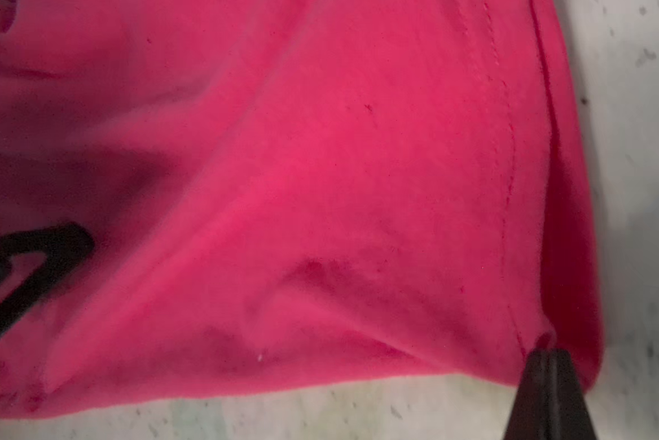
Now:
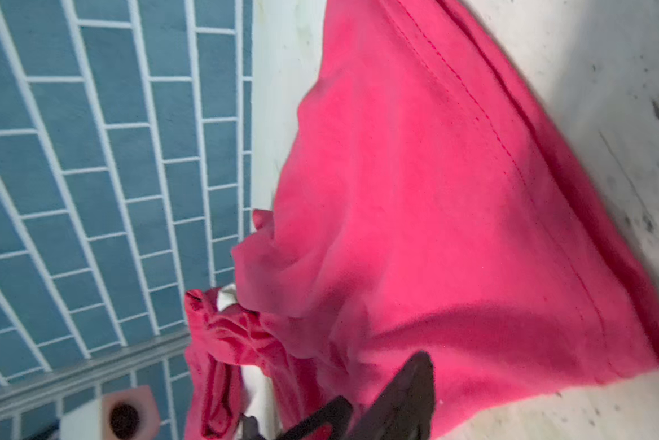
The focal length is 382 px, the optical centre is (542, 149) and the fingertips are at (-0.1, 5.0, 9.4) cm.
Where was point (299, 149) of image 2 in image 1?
out of view
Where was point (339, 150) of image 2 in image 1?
out of view
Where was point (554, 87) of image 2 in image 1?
[637, 185]
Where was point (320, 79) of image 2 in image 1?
out of view
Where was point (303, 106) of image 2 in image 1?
out of view
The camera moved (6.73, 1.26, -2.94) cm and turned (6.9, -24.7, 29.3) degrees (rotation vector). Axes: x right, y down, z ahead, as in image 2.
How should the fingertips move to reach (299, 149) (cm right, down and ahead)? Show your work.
Match in image 1: out of view, so can't triangulate
Estimated depth ≈ 23.9 cm
Right of the camera = (x - centre x) · depth / focal length = (299 - 542) · 23.9 / 382 = -15.2 cm
Down from the camera = (y - centre y) · depth / focal length = (149 - 149) · 23.9 / 382 = 0.0 cm
Offset = (right, down, depth) - fingertips = (-15.2, 0.0, 23.9) - (-0.1, 5.0, 9.4) = (-15.1, -5.0, 14.5) cm
Between the fingers? no
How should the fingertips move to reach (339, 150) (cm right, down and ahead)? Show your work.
Match in image 1: out of view, so can't triangulate
Estimated depth ≈ 21.5 cm
Right of the camera = (x - centre x) · depth / focal length = (339 - 542) · 21.5 / 382 = -11.4 cm
Down from the camera = (y - centre y) · depth / focal length = (150 - 149) · 21.5 / 382 = 0.1 cm
Offset = (right, down, depth) - fingertips = (-11.4, 0.1, 21.5) - (-0.1, 5.0, 9.4) = (-11.3, -4.9, 12.1) cm
Between the fingers? no
